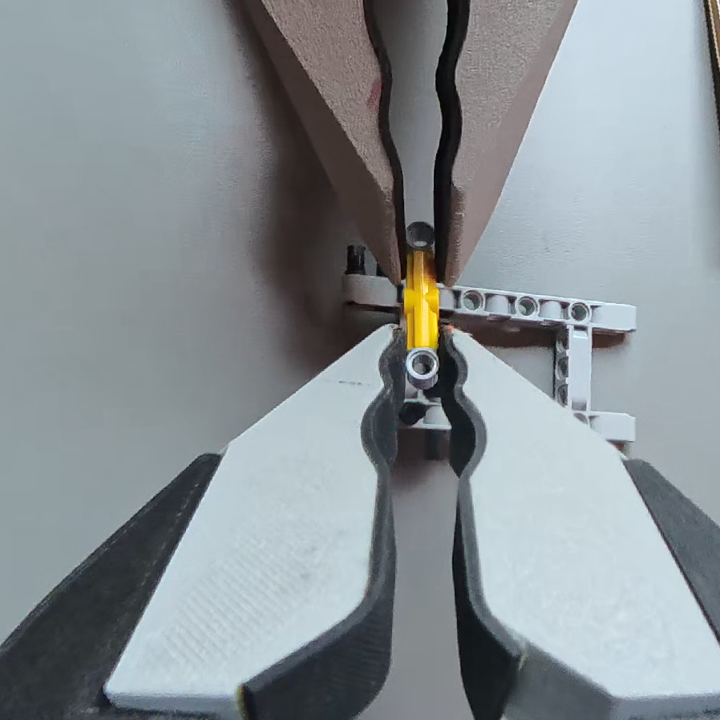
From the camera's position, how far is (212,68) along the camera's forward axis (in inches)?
7.96

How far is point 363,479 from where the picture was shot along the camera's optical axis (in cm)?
9.1

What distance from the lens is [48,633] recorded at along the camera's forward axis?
7.2cm

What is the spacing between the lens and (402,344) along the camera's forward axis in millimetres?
127

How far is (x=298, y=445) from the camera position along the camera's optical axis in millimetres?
99

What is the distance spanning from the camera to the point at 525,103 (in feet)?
0.43

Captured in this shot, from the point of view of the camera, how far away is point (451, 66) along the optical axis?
12.8 centimetres

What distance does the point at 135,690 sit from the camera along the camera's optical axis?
65 mm

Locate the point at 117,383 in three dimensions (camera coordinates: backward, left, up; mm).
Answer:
(-187, 65, -8)

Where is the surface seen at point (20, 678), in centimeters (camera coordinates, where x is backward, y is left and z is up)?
(-6.7, 3.4, -3.3)

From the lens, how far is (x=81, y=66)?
7.96 inches
